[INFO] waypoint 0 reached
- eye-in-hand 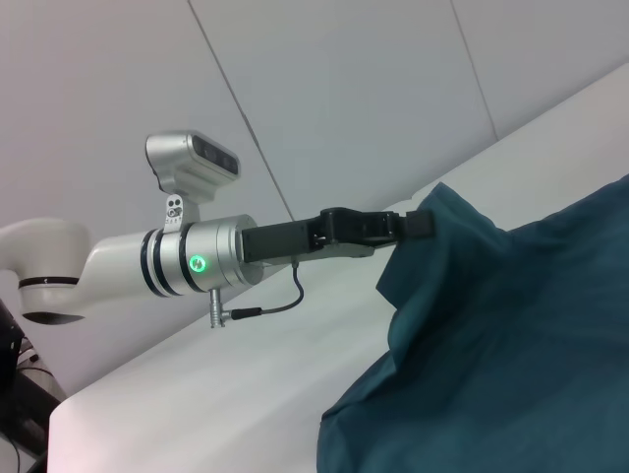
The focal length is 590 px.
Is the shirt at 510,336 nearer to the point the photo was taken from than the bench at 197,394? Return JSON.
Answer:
{"value": true}
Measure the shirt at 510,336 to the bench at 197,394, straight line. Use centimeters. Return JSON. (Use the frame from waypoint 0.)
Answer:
{"value_cm": 36}
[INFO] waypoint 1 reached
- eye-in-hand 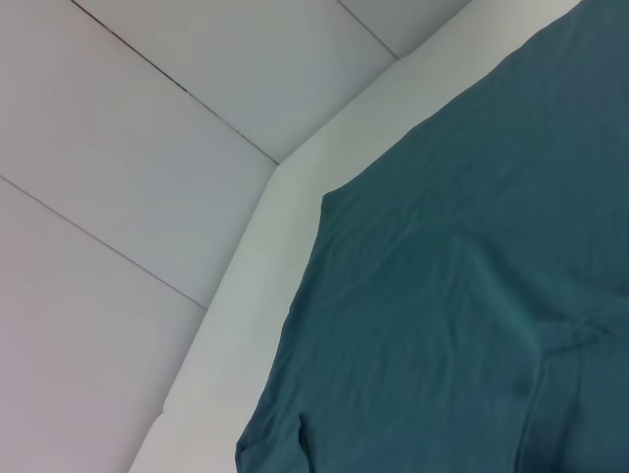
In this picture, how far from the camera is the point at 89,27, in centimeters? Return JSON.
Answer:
{"value_cm": 114}
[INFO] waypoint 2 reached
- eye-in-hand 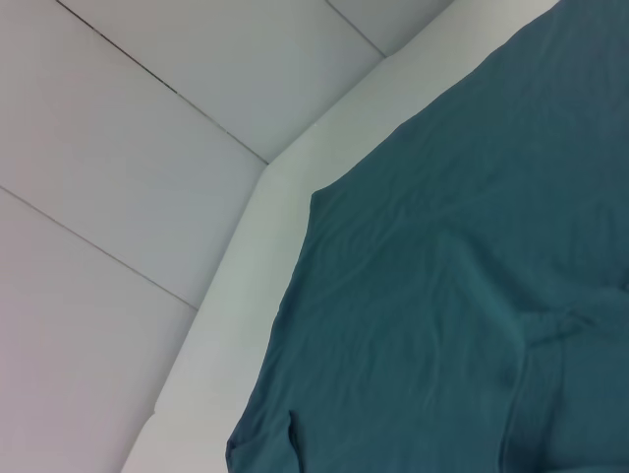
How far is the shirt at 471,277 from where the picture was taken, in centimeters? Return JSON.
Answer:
{"value_cm": 46}
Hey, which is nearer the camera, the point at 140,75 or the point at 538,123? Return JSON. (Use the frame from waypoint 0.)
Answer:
{"value": "point at 140,75"}
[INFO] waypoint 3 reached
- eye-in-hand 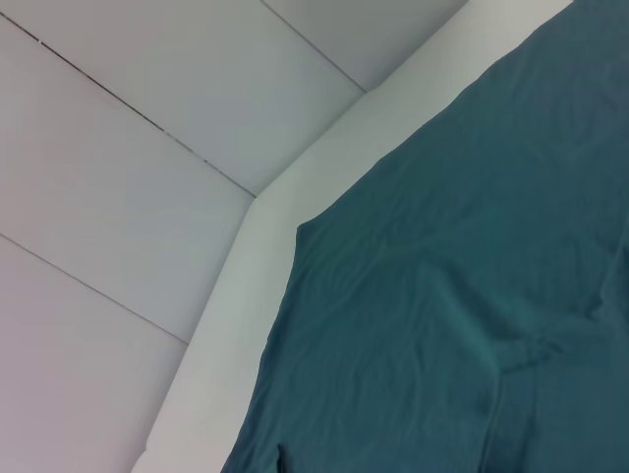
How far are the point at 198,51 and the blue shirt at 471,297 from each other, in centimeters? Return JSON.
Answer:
{"value_cm": 80}
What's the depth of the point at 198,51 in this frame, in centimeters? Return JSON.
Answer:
{"value_cm": 107}
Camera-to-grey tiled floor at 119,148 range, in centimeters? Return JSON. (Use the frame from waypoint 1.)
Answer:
{"value_cm": 110}
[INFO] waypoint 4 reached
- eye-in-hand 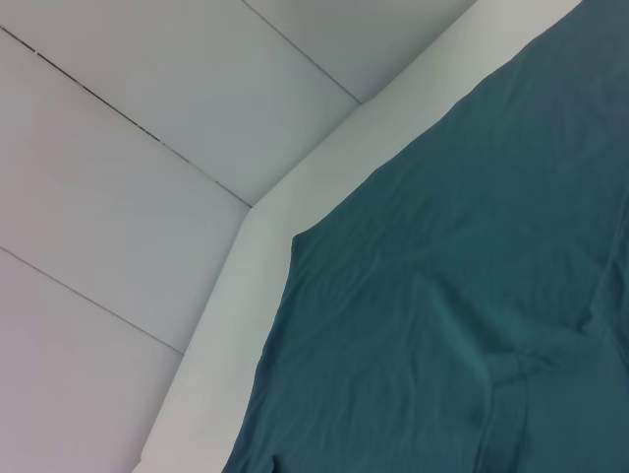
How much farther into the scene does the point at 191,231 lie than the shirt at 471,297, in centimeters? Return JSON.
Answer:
{"value_cm": 76}
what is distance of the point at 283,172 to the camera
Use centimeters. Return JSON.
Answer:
{"value_cm": 124}
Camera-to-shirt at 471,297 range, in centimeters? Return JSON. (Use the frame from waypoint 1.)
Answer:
{"value_cm": 47}
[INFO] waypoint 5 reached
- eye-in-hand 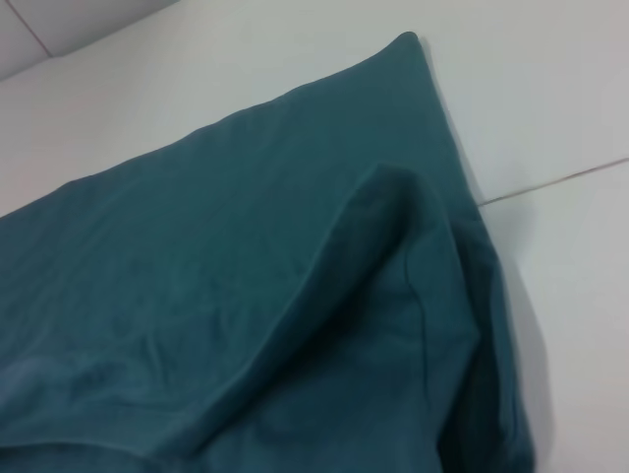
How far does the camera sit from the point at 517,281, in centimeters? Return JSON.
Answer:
{"value_cm": 30}
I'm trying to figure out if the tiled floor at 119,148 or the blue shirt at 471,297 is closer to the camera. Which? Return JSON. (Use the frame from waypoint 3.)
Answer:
{"value": "blue shirt"}
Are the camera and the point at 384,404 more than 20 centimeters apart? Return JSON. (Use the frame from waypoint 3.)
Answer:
{"value": true}
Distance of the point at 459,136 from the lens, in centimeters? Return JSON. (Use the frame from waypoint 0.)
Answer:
{"value_cm": 102}
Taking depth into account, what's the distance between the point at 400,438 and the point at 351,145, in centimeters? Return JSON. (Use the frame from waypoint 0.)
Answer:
{"value_cm": 59}
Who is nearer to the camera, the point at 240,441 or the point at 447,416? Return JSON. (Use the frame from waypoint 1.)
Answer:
{"value": "point at 447,416"}
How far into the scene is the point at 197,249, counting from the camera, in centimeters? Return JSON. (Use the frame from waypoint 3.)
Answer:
{"value_cm": 120}
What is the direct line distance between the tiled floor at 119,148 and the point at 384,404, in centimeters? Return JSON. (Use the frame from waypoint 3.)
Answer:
{"value_cm": 88}
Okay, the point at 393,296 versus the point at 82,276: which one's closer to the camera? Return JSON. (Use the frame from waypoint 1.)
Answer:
{"value": "point at 393,296"}
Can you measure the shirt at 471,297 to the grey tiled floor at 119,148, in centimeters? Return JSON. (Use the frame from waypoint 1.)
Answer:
{"value_cm": 83}
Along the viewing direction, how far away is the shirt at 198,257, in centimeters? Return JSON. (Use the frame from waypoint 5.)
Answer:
{"value_cm": 42}
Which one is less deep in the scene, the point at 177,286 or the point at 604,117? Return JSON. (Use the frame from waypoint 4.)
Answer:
{"value": "point at 604,117"}
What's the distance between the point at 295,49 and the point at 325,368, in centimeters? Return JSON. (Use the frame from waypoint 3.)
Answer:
{"value_cm": 62}
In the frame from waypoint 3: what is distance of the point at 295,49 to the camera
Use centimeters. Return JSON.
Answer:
{"value_cm": 102}
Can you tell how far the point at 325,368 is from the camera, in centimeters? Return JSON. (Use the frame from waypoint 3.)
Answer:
{"value_cm": 60}
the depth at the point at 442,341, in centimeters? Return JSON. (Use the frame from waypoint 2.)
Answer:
{"value_cm": 45}
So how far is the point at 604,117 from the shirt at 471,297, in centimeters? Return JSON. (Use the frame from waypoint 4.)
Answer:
{"value_cm": 17}
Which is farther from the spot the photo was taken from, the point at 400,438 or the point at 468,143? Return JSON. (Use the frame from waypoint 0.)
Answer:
{"value": "point at 468,143"}
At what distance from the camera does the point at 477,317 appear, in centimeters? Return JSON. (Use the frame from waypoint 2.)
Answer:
{"value_cm": 43}
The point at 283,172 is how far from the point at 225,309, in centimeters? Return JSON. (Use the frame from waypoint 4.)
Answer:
{"value_cm": 34}
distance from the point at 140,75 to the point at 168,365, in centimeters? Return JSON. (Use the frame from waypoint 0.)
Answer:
{"value_cm": 39}
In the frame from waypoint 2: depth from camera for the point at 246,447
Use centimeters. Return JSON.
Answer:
{"value_cm": 60}
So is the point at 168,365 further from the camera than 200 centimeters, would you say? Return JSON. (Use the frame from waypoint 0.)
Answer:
{"value": false}
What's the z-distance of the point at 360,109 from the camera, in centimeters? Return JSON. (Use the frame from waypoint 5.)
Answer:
{"value_cm": 46}
